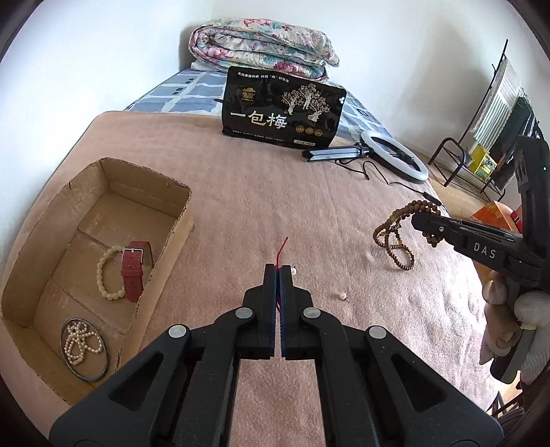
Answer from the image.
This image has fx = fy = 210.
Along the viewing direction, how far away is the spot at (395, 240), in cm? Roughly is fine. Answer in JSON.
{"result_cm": 32}

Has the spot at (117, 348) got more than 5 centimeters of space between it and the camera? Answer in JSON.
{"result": true}

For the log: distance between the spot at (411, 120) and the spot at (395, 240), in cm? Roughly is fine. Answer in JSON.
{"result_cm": 174}

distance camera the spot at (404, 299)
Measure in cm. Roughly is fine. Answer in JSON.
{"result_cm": 25}

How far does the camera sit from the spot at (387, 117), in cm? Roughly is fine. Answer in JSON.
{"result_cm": 145}

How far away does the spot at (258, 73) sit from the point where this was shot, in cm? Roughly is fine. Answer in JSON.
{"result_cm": 32}

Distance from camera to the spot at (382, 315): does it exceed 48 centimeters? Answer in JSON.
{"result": false}

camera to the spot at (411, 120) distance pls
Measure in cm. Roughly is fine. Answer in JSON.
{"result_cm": 144}

